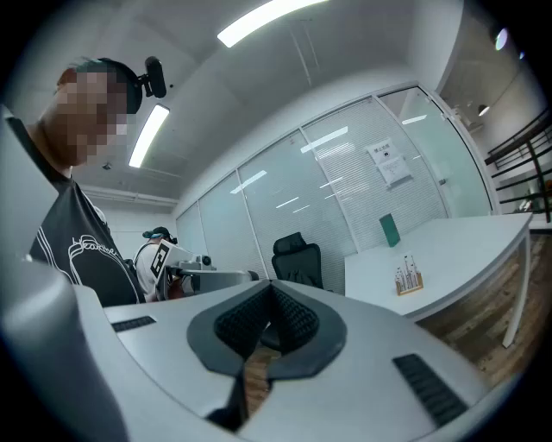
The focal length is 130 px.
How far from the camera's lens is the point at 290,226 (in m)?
1.53

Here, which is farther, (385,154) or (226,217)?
(226,217)

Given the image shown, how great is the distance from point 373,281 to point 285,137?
185.2 cm

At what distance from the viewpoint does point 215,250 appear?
2099mm

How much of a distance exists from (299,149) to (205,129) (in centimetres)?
218.5

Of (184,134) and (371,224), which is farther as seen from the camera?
(184,134)

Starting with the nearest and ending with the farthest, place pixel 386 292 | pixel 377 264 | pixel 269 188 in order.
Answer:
pixel 386 292
pixel 377 264
pixel 269 188

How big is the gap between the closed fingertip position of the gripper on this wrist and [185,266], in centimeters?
15.3

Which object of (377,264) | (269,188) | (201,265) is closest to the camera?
(201,265)

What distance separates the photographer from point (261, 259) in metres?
1.68

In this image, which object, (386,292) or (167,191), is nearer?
(386,292)

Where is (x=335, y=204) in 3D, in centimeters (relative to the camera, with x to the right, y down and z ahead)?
(65.3, -14.7, 131.8)

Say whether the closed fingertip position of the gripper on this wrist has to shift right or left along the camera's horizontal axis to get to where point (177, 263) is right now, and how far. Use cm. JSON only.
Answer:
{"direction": "left", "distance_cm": 14.9}

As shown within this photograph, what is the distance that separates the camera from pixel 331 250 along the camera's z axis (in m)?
1.31

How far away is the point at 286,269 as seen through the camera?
1.27m

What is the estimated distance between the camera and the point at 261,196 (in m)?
1.74

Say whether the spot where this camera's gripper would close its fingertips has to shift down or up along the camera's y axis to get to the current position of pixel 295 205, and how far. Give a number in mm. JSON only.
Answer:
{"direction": "up", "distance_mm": 194}

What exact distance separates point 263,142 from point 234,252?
1.73m

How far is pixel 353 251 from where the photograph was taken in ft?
3.95

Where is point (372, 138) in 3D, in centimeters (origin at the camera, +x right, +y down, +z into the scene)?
(110.8, -90.4, 114.5)

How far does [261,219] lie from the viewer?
1715mm

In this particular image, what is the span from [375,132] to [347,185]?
0.76 metres

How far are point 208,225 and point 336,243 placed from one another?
6.867 feet

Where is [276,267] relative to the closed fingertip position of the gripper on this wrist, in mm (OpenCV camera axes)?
(22, 479, 1243)

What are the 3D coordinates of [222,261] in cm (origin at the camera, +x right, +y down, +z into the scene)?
(-87.7, 71.8, 201.1)

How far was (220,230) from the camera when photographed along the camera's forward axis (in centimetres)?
206.4

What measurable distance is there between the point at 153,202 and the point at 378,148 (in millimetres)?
4355
